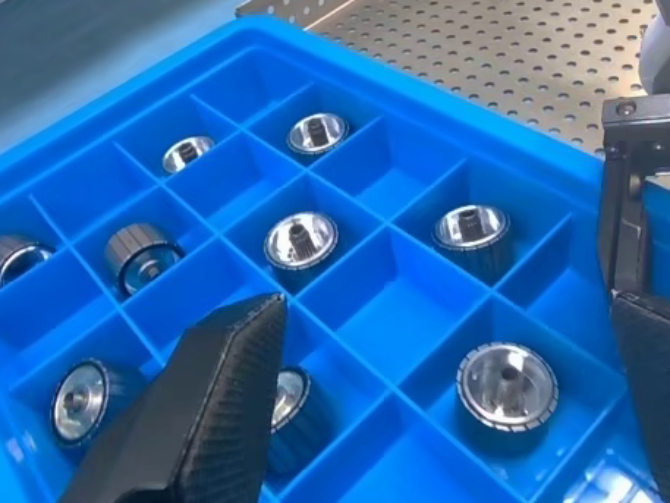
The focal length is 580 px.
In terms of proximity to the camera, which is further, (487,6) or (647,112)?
(487,6)

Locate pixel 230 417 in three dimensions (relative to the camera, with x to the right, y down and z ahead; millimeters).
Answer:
(-13, 22, 75)

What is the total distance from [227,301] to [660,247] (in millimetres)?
186

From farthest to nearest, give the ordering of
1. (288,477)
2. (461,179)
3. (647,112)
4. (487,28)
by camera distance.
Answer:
(487,28)
(461,179)
(288,477)
(647,112)

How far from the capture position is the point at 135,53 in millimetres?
487

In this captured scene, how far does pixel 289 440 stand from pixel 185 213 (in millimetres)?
134

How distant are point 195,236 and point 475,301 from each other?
0.489 feet

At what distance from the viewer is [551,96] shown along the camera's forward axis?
338 millimetres

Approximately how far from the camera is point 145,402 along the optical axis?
72 mm

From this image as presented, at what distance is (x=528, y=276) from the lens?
0.733 feet

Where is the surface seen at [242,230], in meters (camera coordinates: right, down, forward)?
(-0.042, -0.009, 0.273)

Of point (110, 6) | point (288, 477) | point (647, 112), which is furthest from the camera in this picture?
point (110, 6)

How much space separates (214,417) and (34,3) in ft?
2.15

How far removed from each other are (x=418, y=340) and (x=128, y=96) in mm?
212

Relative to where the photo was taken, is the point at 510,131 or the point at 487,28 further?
the point at 487,28

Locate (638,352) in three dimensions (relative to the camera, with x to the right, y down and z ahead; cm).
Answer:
(4.9, 1.6, 8.8)

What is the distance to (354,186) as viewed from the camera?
0.30 m

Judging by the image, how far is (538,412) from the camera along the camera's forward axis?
18.8cm

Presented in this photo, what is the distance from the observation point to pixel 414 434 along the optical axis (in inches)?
7.99

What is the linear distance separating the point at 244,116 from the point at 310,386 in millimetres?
209

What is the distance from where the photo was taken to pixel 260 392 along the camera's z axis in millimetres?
88

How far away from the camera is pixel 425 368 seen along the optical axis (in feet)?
0.67
